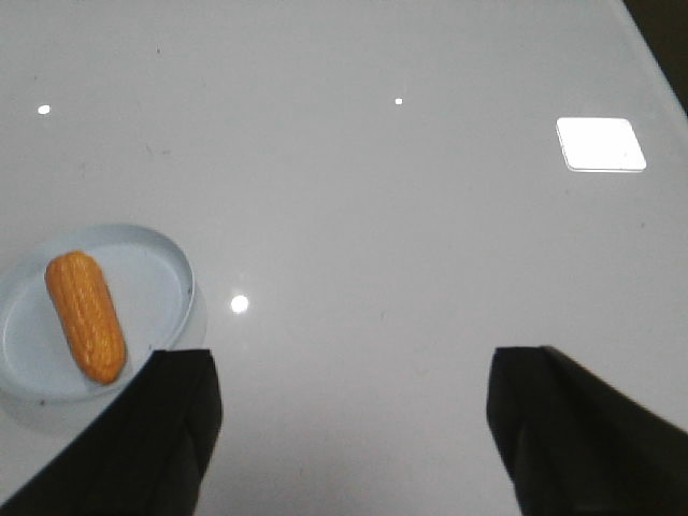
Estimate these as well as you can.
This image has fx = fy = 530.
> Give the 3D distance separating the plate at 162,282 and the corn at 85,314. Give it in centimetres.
7.7cm.
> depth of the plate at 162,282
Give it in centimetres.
49.9cm.
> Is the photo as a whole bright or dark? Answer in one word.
Bright
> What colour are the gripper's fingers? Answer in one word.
Black
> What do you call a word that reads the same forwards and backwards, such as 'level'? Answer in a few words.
A palindrome
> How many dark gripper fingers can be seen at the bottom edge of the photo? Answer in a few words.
Two fingers
